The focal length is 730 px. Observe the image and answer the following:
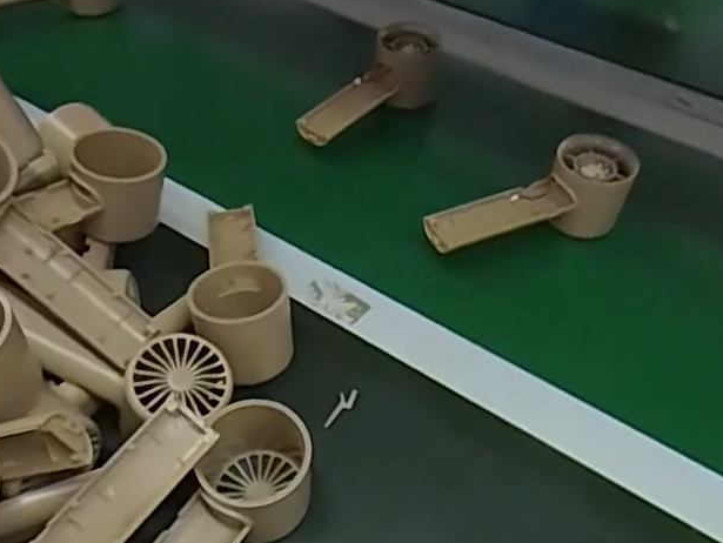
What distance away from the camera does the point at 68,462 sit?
33.0 centimetres

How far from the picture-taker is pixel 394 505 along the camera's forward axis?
405 millimetres

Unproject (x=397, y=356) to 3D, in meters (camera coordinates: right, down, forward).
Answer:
(0.023, 0.055, 0.468)

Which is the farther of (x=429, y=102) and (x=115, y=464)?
(x=429, y=102)

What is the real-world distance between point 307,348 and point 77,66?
26.12 inches

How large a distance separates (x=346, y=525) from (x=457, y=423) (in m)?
0.090

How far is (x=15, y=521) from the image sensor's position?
346 millimetres

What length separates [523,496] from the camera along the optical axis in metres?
0.405

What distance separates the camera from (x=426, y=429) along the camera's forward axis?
432 millimetres

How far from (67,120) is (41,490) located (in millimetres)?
290

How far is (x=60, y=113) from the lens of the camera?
0.528 m

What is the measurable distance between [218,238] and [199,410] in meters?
0.172

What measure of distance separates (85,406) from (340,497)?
14.9cm

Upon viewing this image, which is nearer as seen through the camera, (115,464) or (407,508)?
(115,464)

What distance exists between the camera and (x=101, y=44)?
86.7cm

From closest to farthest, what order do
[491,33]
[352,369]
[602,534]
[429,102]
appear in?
[602,534] → [352,369] → [429,102] → [491,33]

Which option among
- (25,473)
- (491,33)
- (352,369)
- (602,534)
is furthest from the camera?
(491,33)

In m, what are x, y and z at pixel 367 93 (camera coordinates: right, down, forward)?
(0.005, -0.150, 0.623)

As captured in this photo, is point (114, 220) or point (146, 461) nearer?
point (146, 461)

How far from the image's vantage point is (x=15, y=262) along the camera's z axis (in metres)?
0.384

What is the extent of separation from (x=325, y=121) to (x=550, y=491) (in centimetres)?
33.4

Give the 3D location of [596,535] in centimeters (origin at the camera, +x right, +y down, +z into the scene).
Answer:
(12.4, 13.9, 38.7)

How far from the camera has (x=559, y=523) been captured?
393mm
